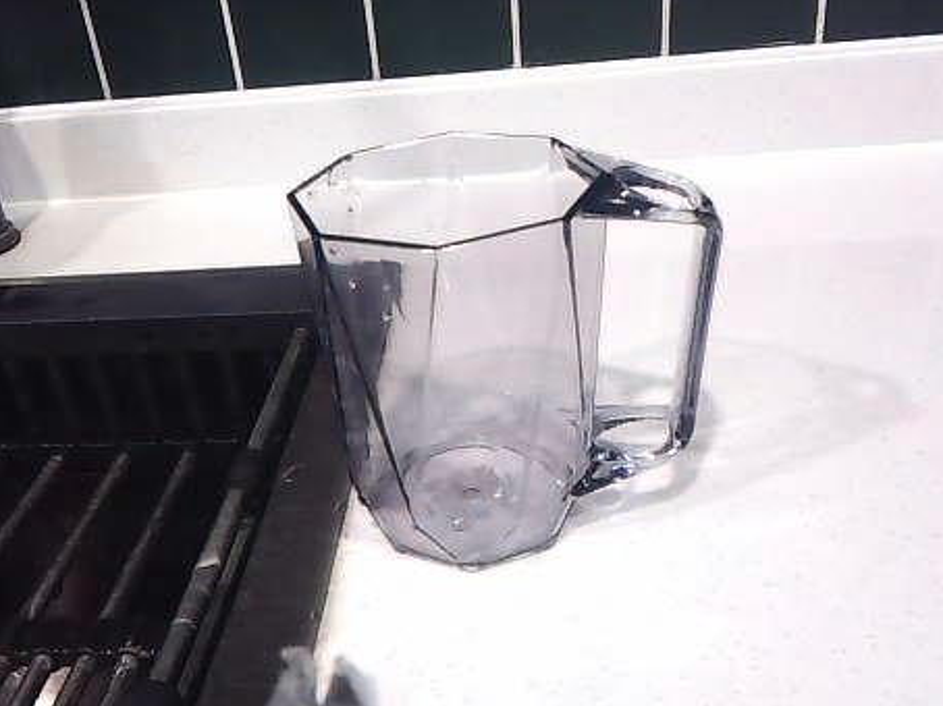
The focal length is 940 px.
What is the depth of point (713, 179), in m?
0.496
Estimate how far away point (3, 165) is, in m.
0.552
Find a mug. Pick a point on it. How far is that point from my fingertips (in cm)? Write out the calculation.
Where the fingertips would meet: at (320, 692), depth ≈ 9.6 cm
Mug: at (491, 351), depth ≈ 23.1 cm
Forward = object depth - fingertip depth = 23.1 - 9.6 = 13.5 cm
Right of the fingertips ≈ 2.9 cm
Down from the fingertips ≈ -3.1 cm
Total distance = sqrt(forward^2 + right^2 + down^2) = sqrt(13.5^2 + 2.9^2 + (-3.1)^2) = 14.2 cm
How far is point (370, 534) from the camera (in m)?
0.277
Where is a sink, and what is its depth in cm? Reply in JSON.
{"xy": [5, 518], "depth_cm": 40.8}
